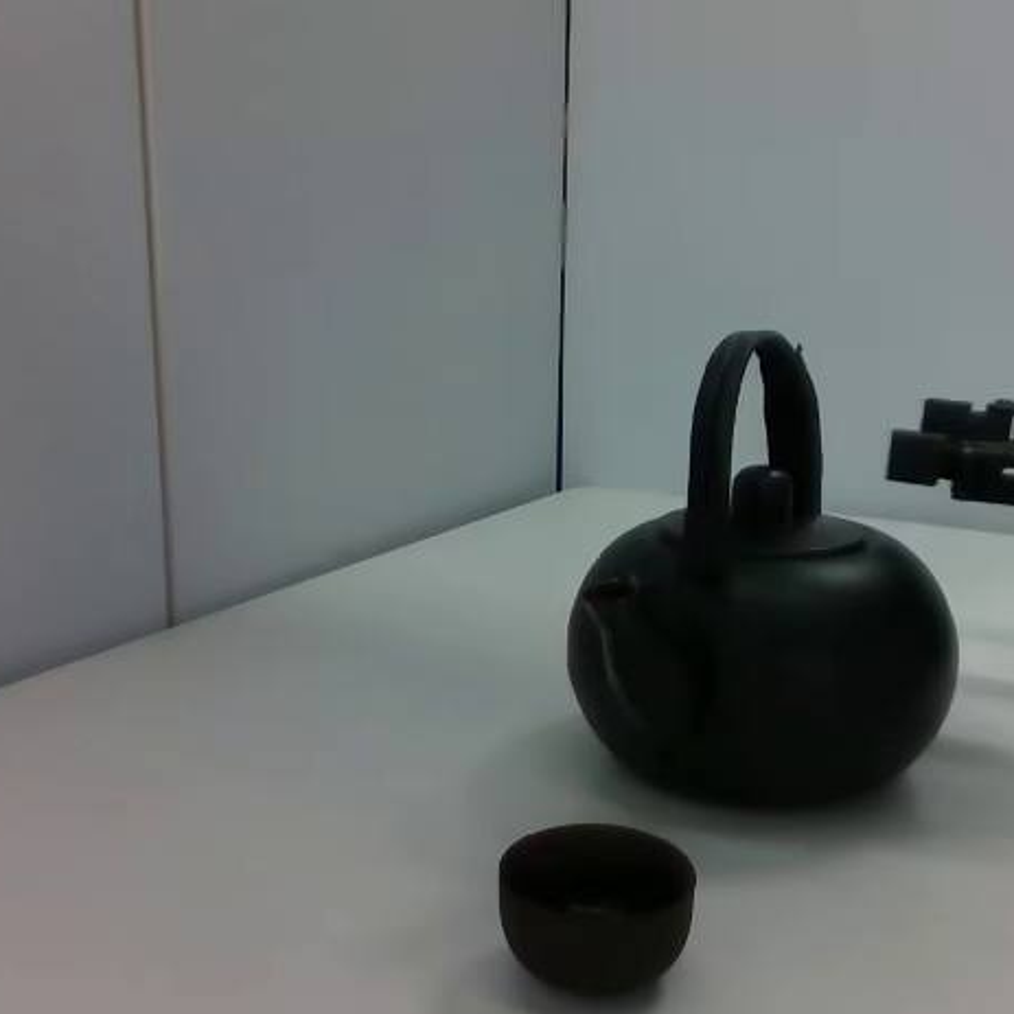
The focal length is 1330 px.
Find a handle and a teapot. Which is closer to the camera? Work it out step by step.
Handle: at (789, 393), depth ≈ 47.1 cm
Teapot: at (765, 644), depth ≈ 40.6 cm
Comparison: 40.6 < 47.1
Closer to the camera: teapot
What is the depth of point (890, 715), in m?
0.419
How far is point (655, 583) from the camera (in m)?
0.425
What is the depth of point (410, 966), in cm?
35.0
